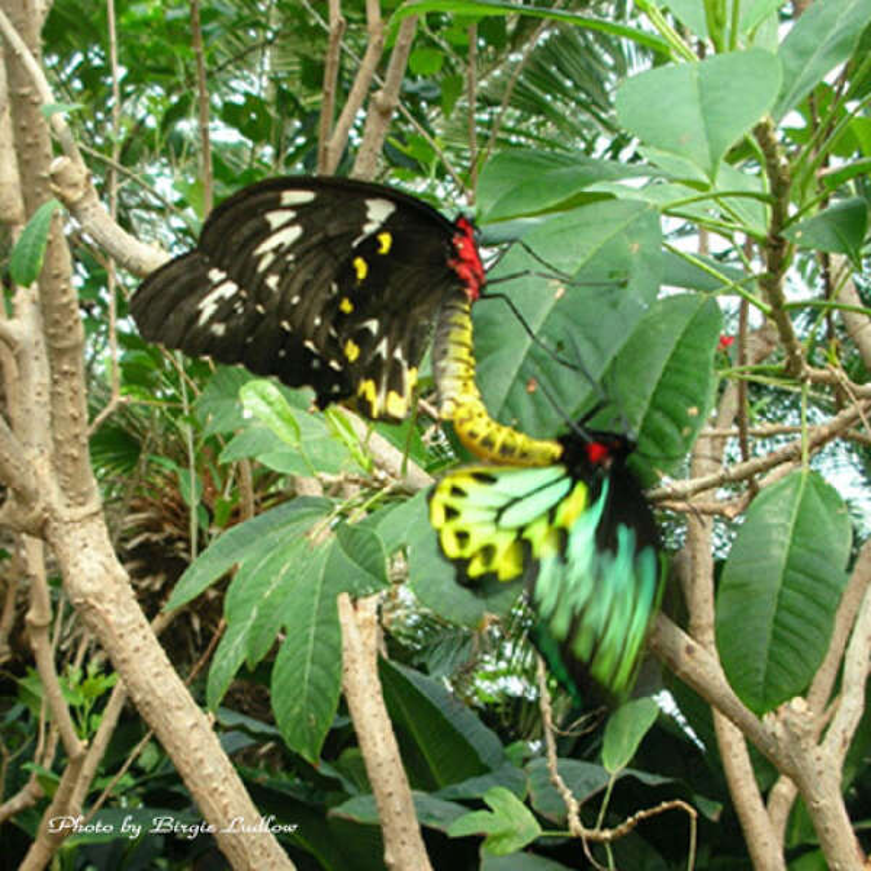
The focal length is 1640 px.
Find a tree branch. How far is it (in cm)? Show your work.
Location: (379, 735)
Edges: (344, 593), (408, 868)
Apparent span = sqrt((408 - 344)**2 + (868 - 593)**2) = 282 px
Physical span ~ 10.3 cm
Distance from the camera = focal length * physical span / apparent span = 1640 * 10.3 / 282 = 59.9 cm
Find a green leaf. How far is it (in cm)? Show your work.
Location: (783, 590)
Edges: (757, 712), (809, 473)
Apparent span = sqrt((809 - 757)**2 + (712 - 473)**2) = 245 px
Physical span ~ 5.6 cm
Distance from the camera = focal length * physical span / apparent span = 1640 * 5.6 / 245 = 37.5 cm
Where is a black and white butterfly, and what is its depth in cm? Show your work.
Location: (317, 288)
Edges: (134, 296), (482, 279)
Apparent span = sqrt((482 - 134)**2 + (296 - 279)**2) = 348 px
Physical span ~ 10.0 cm
Distance from the camera = focal length * physical span / apparent span = 1640 * 10.0 / 348 = 47.1 cm
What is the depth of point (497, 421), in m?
0.387
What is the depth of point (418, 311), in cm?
48.0
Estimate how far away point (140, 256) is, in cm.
50.6
